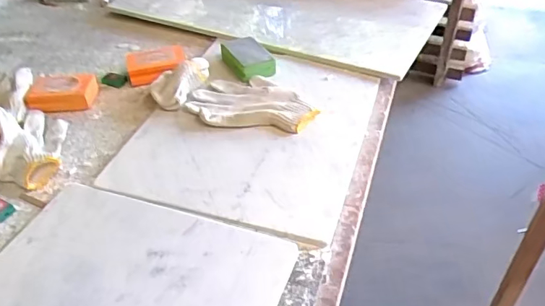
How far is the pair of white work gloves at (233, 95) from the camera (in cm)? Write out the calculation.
Endpoints: (158, 77), (309, 123)
True size ≈ 23.3 cm
Size in the image = √((309 − 158)² + (123 − 77)²) = 158 px
Focal length ≈ 500 px
Depth = focal length × true size ÷ size in the image = 500 × 23.3 ÷ 158 = 73.7 cm
